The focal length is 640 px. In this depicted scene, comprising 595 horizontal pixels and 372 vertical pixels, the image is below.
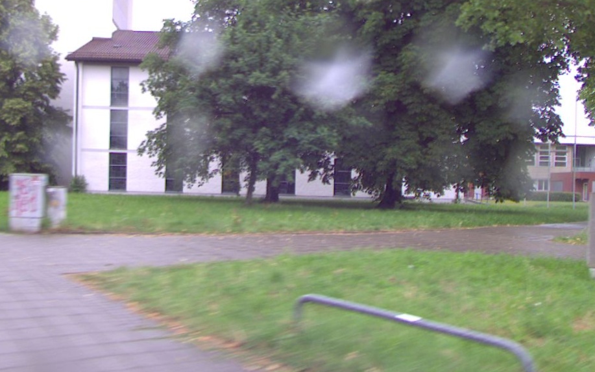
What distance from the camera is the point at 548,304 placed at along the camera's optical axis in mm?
7240

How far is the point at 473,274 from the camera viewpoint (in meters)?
8.72

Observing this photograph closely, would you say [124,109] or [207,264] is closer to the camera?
[207,264]

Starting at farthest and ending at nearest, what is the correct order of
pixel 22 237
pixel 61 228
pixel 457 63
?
pixel 457 63 → pixel 61 228 → pixel 22 237

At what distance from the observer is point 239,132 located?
66.7 feet

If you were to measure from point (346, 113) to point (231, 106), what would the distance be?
152 inches

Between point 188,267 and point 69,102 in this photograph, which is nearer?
point 188,267

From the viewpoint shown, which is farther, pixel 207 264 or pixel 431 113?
pixel 431 113

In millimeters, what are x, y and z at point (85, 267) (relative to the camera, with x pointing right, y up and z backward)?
(-2600, -968, -7708)

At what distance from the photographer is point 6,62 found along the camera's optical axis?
43734 mm

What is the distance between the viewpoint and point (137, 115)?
4575 cm

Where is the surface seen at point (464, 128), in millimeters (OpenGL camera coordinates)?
(6962, 2319, -27816)

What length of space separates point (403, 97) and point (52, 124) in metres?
32.9

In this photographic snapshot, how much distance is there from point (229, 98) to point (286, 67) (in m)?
2.13

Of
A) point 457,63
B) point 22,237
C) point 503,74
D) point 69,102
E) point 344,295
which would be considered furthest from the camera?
point 69,102

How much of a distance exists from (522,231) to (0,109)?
125 ft

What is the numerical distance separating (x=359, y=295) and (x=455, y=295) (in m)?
1.17

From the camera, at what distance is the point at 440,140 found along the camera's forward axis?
25.2m

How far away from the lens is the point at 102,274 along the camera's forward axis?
731 centimetres

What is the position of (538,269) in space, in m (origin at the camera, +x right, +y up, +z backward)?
(3.49, -1.17, -9.67)

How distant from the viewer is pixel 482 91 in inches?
1020

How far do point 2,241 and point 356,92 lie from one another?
1642 cm

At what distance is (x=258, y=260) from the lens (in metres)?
8.98
